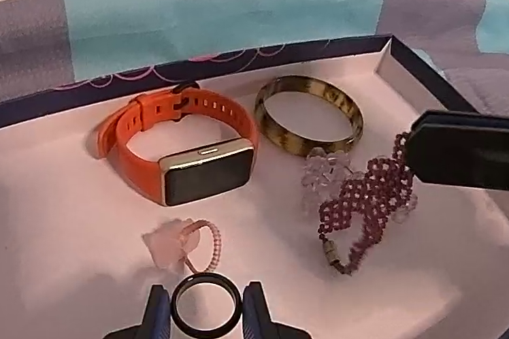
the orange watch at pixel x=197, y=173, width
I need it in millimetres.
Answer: about 67 millimetres
